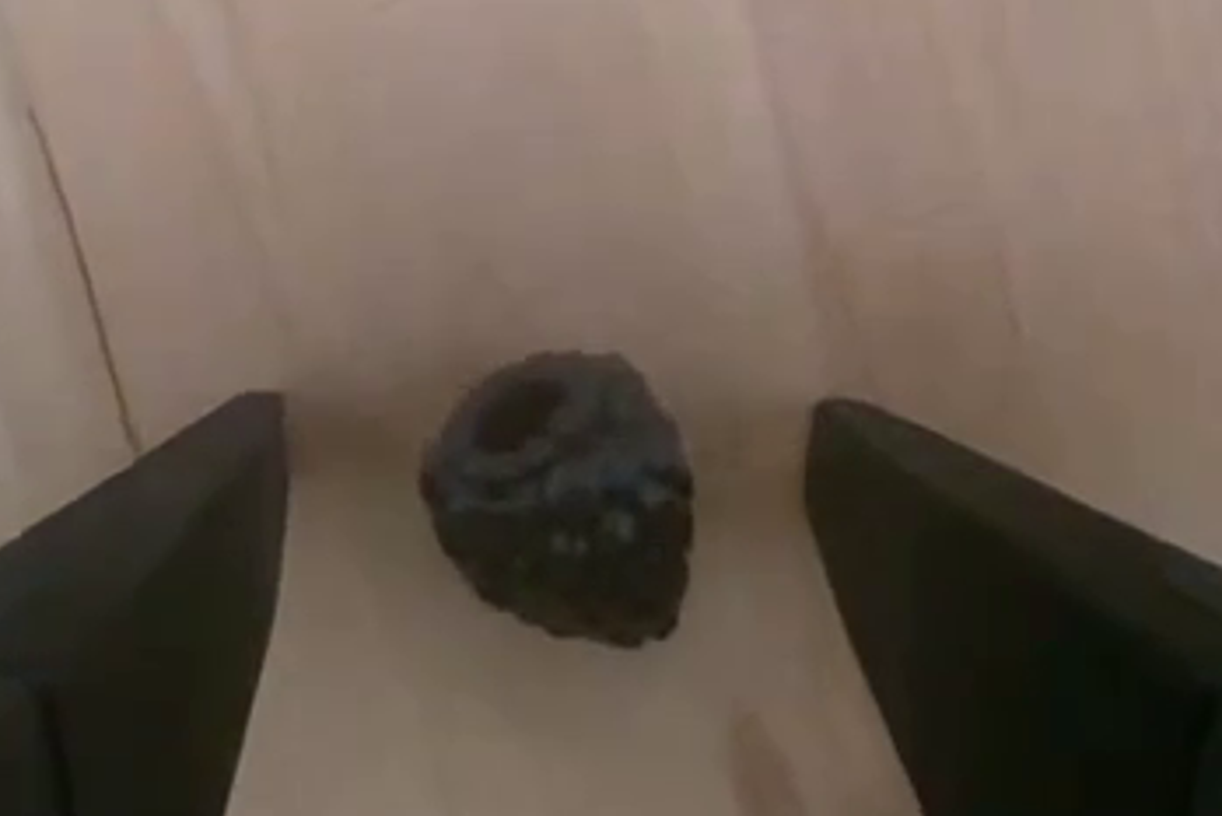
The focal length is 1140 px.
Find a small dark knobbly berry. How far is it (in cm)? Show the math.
Location: (554, 495)
Opposite edges: (548, 631), (567, 351)
Size in the image = √((567 - 548)² + (631 - 351)²) = 281 px
Real size ≈ 2.4 cm
Distance from the camera = focal length × real size / size in the image = 1140 × 2.4 / 281 = 9.7 cm
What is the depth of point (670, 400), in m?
0.104
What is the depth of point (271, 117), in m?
0.102
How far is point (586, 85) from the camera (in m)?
0.101
